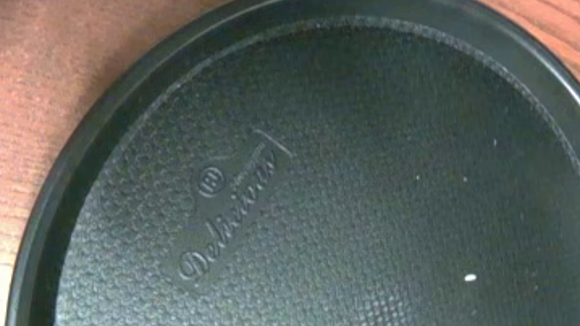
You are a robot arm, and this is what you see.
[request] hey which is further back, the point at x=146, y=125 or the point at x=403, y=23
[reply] the point at x=403, y=23
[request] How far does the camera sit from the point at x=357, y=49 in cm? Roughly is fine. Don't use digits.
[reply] twenty-nine centimetres
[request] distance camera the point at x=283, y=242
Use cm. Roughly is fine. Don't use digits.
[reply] twenty-seven centimetres
